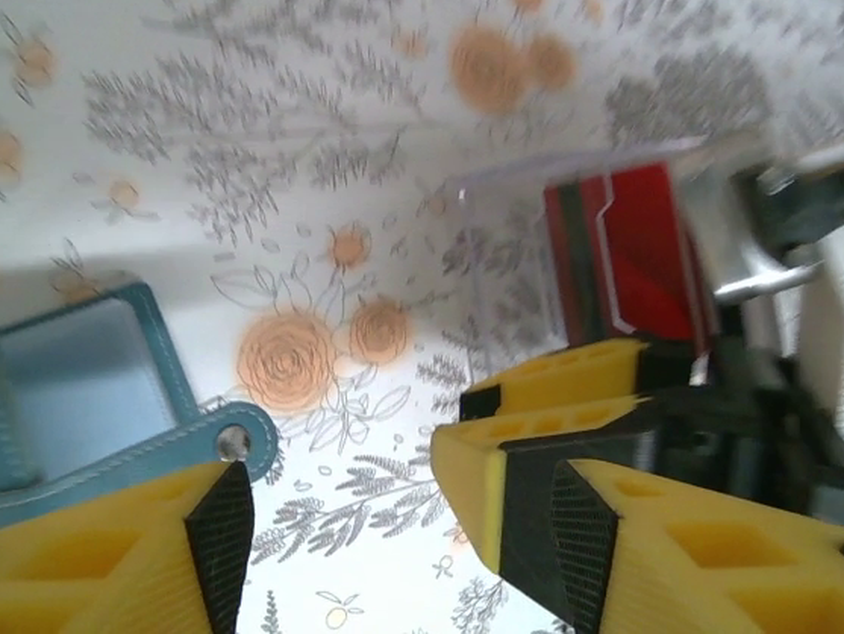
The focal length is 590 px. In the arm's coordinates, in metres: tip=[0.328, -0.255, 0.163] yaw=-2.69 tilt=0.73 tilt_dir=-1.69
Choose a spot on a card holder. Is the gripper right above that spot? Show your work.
Card holder: at (55, 407)
Going straight down, the gripper lands at: (234, 414)
Gap right in the picture ~ -0.060 m
Gap up in the picture ~ 0.005 m
Picture right, in the arm's axes = (cos(yaw), sin(yaw)) = (cos(-2.69), sin(-2.69)) = (-0.900, -0.436)
Picture up, in the arm's axes = (-sin(yaw), cos(yaw)) = (0.436, -0.900)
Move = gap right * picture right + gap up * picture up = -0.060 * (-0.900, -0.436) + 0.005 * (0.436, -0.900) = (0.056, 0.022) m
Target = tip + move = (0.328, -0.255) + (0.056, 0.022) = (0.384, -0.233) m
Length of the move = sqrt(0.056**2 + 0.022**2) = 0.060 m
Lined up (within 0.02 m)? 0.060 >= 0.02, so no
